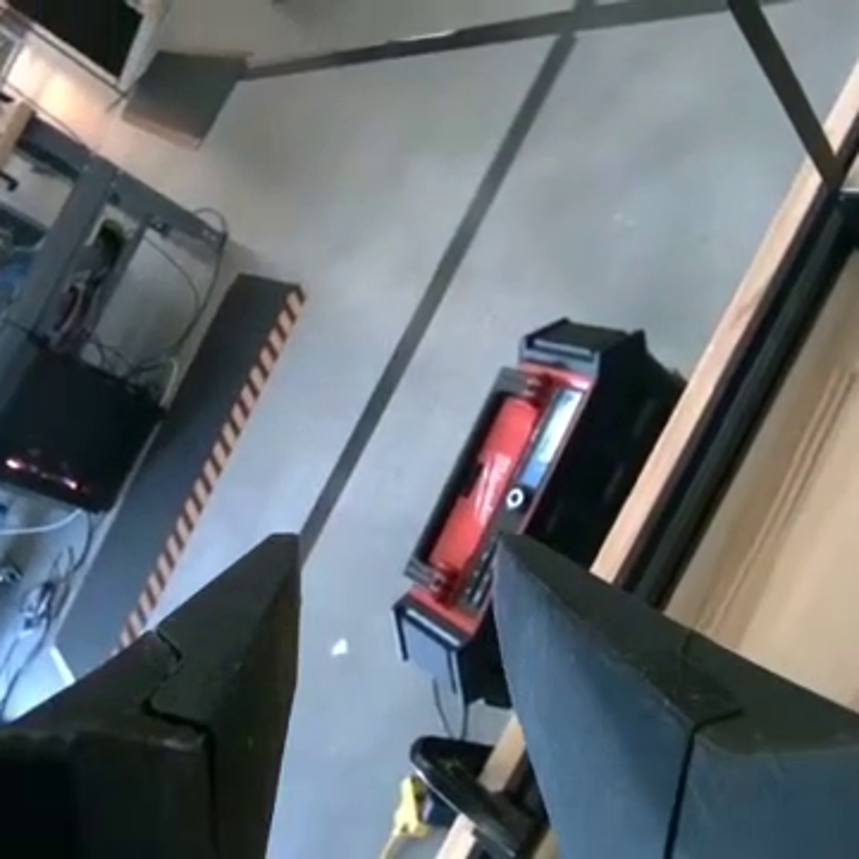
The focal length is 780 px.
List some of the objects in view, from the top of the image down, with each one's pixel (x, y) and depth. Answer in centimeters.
1. black tool box: [561, 437]; 102.6 cm
2. yellow cable connector: [409, 824]; 143.6 cm

